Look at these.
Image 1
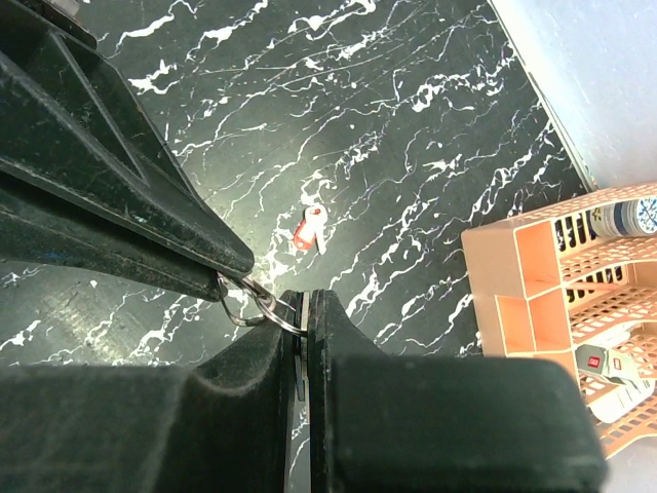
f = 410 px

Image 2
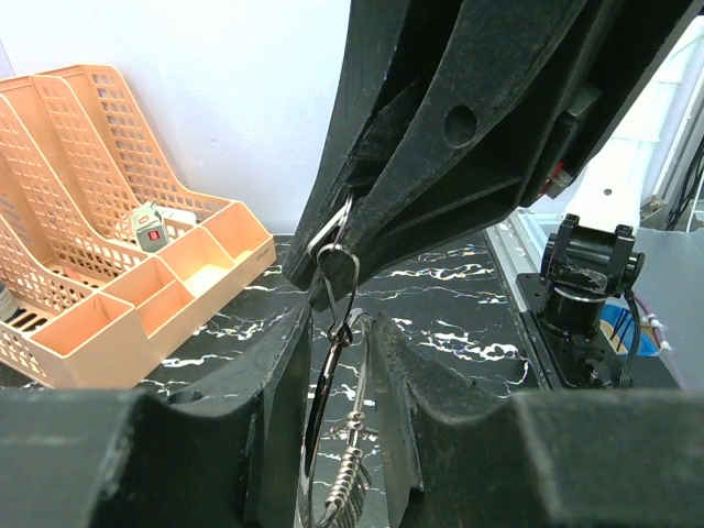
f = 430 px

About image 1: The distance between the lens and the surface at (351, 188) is 0.468 m.
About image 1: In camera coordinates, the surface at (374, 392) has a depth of 0.035 m.
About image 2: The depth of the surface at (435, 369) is 0.093 m.
